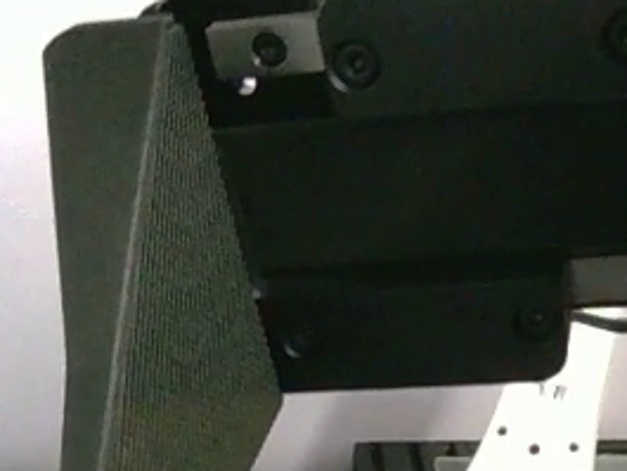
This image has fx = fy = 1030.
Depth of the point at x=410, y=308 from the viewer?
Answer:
15cm
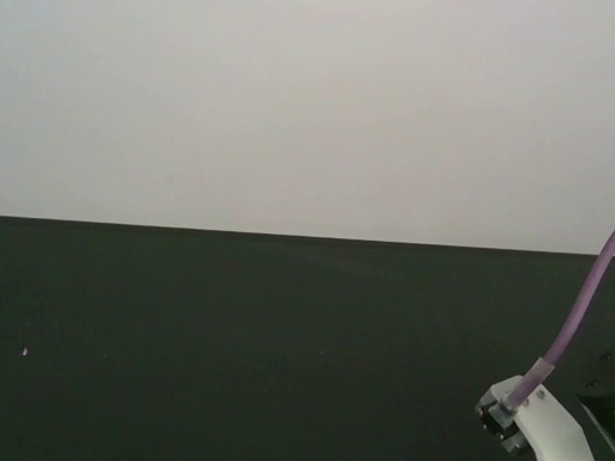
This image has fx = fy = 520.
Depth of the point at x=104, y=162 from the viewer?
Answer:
60cm
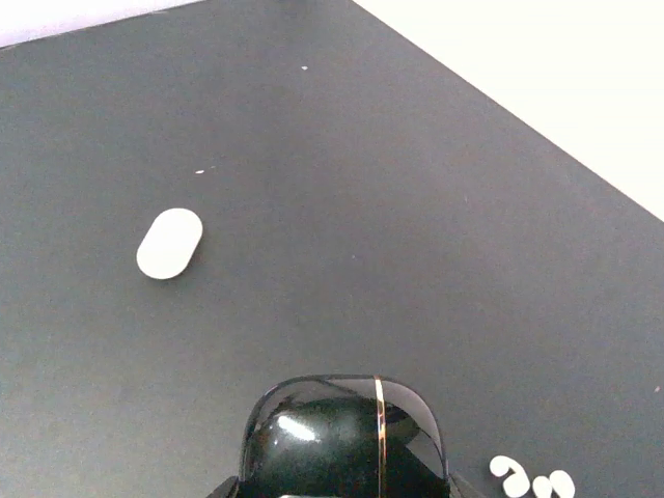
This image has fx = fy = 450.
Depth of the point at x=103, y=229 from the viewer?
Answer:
39cm
